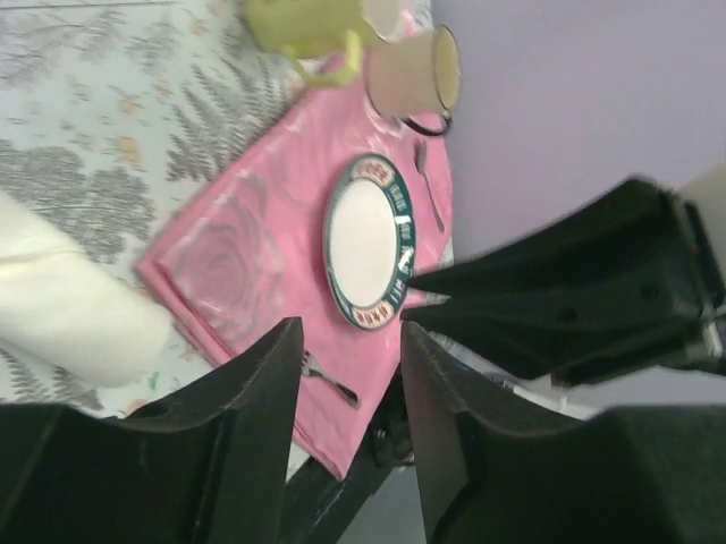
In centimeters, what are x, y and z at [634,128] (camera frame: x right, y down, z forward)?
(39.4, -20.7, 61.7)

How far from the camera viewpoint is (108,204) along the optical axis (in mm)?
272

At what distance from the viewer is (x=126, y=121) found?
0.28m

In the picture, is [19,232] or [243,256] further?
[243,256]

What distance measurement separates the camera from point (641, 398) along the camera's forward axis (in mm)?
687

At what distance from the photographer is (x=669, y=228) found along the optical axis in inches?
7.54

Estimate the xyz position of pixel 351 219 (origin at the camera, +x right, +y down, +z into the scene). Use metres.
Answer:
(-0.003, -0.062, 0.483)

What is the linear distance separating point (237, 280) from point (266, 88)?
0.554 ft

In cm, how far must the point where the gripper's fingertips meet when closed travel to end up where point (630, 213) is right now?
14.4

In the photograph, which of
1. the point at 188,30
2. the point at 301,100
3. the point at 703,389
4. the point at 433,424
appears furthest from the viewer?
the point at 703,389

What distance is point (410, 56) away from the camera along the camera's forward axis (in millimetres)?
473

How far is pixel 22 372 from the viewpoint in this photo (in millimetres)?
236

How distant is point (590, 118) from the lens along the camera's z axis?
641mm

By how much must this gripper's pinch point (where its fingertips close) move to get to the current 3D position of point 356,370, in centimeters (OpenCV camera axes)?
(0.5, 9.1, 36.9)

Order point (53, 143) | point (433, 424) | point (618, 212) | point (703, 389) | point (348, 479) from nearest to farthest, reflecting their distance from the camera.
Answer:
1. point (433, 424)
2. point (618, 212)
3. point (53, 143)
4. point (348, 479)
5. point (703, 389)

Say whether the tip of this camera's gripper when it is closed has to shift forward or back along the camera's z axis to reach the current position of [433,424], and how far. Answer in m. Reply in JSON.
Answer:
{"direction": "back", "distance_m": 0.065}

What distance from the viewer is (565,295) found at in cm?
20.6

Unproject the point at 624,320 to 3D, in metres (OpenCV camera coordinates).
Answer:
(0.115, 0.019, 0.187)

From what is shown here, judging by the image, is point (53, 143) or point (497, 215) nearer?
point (53, 143)

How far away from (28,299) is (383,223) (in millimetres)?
396

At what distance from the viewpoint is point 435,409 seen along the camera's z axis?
8.4 cm

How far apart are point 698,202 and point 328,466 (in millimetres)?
408

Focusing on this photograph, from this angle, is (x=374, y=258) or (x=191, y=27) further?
(x=374, y=258)

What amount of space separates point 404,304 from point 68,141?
16.96 inches

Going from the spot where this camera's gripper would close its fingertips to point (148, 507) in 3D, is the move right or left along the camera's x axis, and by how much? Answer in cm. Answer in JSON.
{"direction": "left", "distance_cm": 2.0}

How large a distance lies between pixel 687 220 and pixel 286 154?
0.29 m

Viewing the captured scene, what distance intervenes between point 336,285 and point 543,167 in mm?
442
